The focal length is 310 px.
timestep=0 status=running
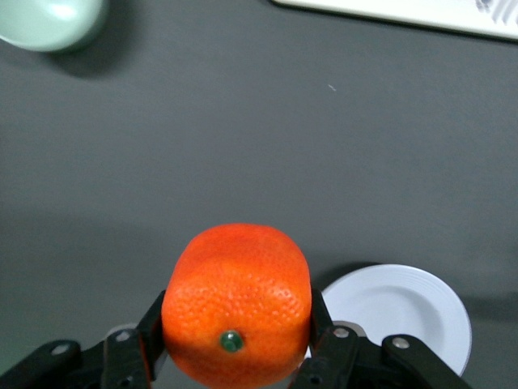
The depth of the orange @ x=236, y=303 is 4.9 inches.
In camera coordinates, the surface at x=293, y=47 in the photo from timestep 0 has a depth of 14.6 inches.
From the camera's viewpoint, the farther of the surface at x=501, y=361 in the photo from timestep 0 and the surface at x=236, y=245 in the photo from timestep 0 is the surface at x=501, y=361 in the photo from timestep 0.
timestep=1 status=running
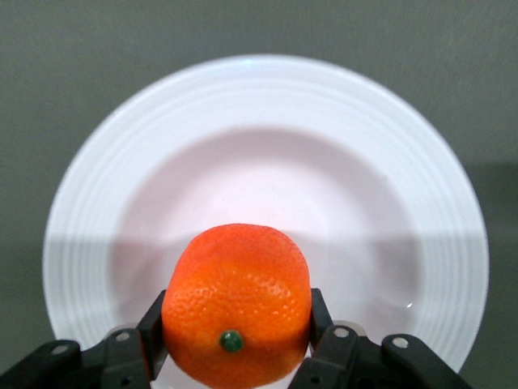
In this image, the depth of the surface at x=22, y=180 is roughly 7.0 inches.
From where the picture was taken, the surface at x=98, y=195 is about 6.2 inches away.
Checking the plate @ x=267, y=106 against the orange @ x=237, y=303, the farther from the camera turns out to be the plate.
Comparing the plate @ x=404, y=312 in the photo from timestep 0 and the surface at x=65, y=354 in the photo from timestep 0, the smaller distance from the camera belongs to the surface at x=65, y=354 in the photo from timestep 0.
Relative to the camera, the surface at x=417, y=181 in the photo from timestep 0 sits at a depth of 15.7 inches.
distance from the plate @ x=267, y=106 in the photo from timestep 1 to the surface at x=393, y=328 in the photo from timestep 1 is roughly 5.4 inches
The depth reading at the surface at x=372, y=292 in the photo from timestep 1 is 7.0 inches.
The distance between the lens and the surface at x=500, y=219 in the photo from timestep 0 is 16.1 inches.
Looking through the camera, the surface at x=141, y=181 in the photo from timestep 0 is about 15.3 inches away.
